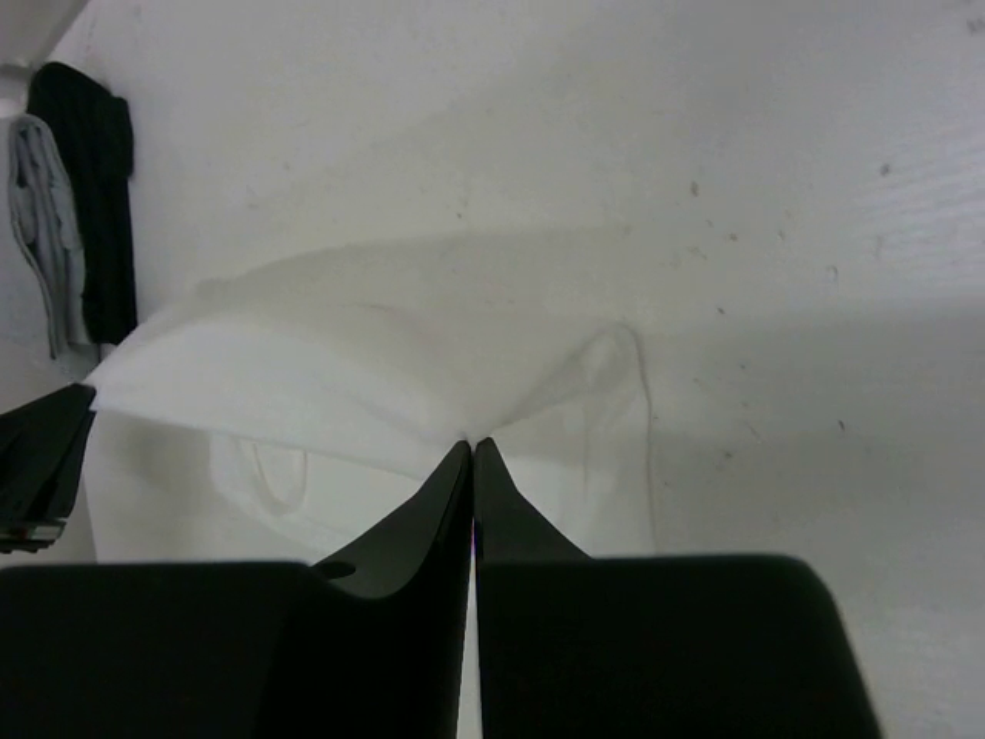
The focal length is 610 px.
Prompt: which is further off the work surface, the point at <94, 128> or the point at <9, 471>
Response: The point at <9, 471> is higher.

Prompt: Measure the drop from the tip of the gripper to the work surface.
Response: The tips are 8.7 cm up.

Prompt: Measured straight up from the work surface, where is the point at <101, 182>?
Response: It's 1.7 cm up.

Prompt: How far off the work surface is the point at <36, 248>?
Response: Its height is 5.5 cm.

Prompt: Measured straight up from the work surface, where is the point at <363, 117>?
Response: It's 0.0 cm up.

